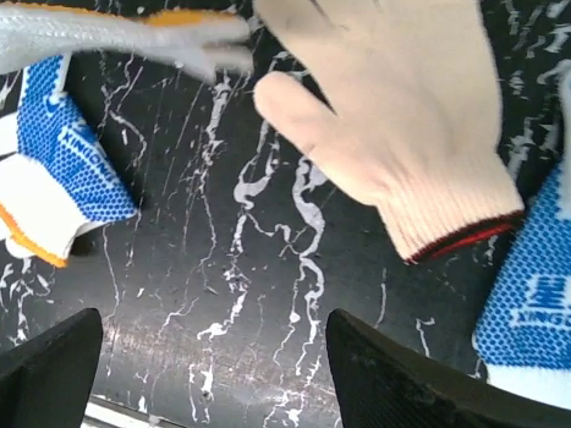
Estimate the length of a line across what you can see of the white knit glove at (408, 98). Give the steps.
Real span: about 13.2 cm
Edges: (274, 126), (496, 81)
Span in the image = sqrt((496 - 274)^2 + (126 - 81)^2) = 227 px
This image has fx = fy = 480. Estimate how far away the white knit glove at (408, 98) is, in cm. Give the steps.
Distance = focal length * real span / span in the image = 480 * 13.2 / 227 = 27.9 cm
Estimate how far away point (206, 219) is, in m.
0.338
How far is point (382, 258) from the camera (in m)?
0.310
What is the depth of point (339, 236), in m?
0.316
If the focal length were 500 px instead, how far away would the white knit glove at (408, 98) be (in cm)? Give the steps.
Distance = focal length * real span / span in the image = 500 * 13.2 / 227 = 29.1 cm
